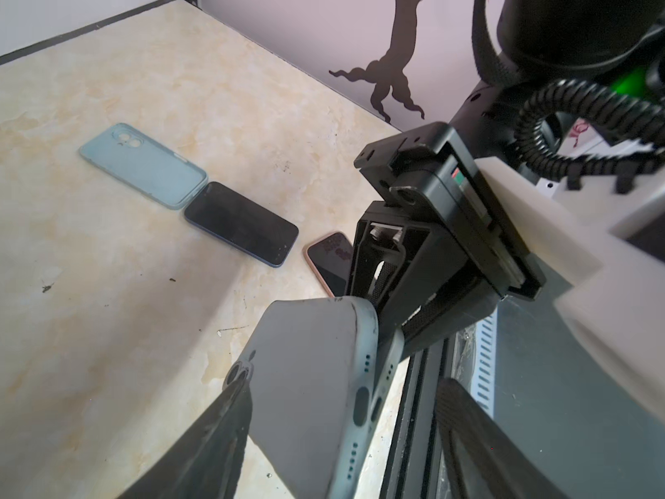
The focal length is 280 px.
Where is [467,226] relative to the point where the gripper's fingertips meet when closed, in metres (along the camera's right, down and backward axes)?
(0.052, -0.056, -0.015)

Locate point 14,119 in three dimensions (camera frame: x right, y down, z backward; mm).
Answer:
(-423, -162, -376)

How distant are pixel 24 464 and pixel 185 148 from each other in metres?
0.369

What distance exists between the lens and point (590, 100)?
88 millimetres

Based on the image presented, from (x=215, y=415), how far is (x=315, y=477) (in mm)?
53

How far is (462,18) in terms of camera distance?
0.512 meters

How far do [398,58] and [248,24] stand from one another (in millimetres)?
387

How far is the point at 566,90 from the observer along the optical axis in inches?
3.70

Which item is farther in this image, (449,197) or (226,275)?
(226,275)

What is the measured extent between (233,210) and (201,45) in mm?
389

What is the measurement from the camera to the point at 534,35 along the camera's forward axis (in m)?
0.109

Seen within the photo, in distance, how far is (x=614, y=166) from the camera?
0.090 metres

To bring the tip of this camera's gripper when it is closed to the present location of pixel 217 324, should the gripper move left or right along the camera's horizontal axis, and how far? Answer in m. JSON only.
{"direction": "left", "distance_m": 0.137}

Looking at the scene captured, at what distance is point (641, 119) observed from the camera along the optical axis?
78mm

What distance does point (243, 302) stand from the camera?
1.167 ft

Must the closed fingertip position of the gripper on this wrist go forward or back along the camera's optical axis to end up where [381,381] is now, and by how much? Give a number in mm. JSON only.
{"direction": "forward", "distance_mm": 20}

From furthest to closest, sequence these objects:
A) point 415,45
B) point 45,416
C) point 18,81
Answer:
point 415,45
point 18,81
point 45,416

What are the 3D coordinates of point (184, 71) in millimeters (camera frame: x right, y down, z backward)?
(-272, -307, -510)

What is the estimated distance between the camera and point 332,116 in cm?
58.1

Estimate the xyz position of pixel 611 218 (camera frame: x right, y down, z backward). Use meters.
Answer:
(0.075, -0.008, -0.072)

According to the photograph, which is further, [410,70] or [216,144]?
[410,70]

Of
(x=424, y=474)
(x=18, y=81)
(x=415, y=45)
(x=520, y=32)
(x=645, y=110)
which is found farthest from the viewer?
(x=415, y=45)

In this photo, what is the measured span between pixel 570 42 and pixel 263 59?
63.5 centimetres

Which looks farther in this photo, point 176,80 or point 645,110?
point 176,80

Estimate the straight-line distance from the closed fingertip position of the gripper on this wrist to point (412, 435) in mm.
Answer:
314

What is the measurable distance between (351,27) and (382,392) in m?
0.705

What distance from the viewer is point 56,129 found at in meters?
0.387
